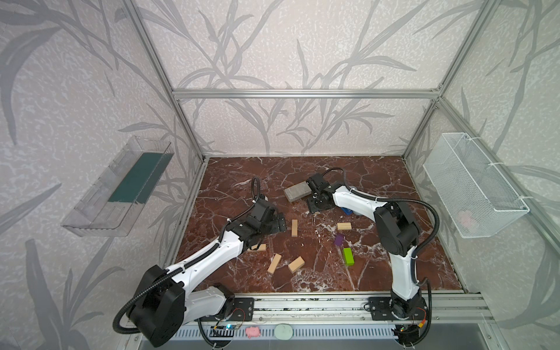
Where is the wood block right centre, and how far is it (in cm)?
(341, 225), 95.8 cm
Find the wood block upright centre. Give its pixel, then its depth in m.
(295, 231), 0.940 m
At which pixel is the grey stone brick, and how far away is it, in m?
(302, 189), 1.054 m
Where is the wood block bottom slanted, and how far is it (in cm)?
(277, 257), 86.7 cm
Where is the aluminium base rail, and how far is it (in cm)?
(298, 309), 76.3 cm
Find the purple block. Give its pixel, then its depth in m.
(339, 240), 0.916 m
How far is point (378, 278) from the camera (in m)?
0.826
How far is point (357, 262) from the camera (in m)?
0.857
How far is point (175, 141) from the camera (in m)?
1.032
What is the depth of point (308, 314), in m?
0.746
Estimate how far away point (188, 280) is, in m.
0.435
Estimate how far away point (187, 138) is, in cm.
113.2
